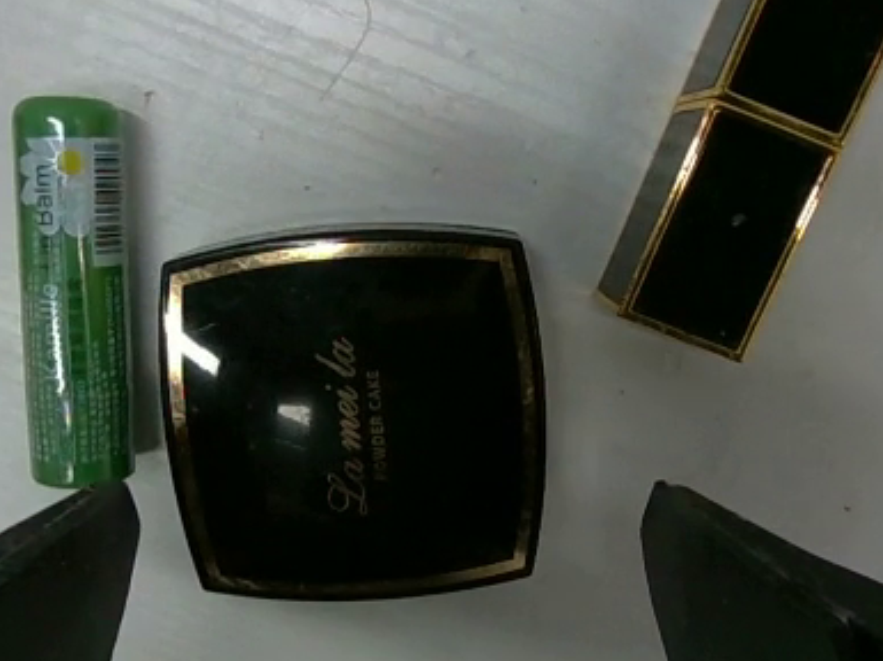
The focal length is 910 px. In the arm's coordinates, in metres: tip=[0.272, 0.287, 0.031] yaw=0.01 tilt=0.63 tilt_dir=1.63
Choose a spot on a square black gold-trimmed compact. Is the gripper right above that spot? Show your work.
Square black gold-trimmed compact: pixel (354, 375)
Where the gripper would land: (386, 488)
Offset right in the picture ≈ -0.006 m
Offset up in the picture ≈ 0.020 m
Picture right, in the arm's axes = (cos(yaw), sin(yaw)) = (cos(0.01), sin(0.01)) = (1.000, 0.010)
Picture up, in the arm's axes = (-sin(yaw), cos(yaw)) = (-0.010, 1.000)
Move = offset right · picture right + offset up · picture up = -0.006 · (1.000, 0.010) + 0.020 · (-0.010, 1.000) = (-0.006, 0.020) m
Goal = tip + move = (0.272, 0.287) + (-0.006, 0.020) = (0.266, 0.307) m
Distance to move = √((-0.006)² + 0.020²) = 0.021 m
Lined up (within 0.02 m)? 0.021 ≥ 0.02, so no
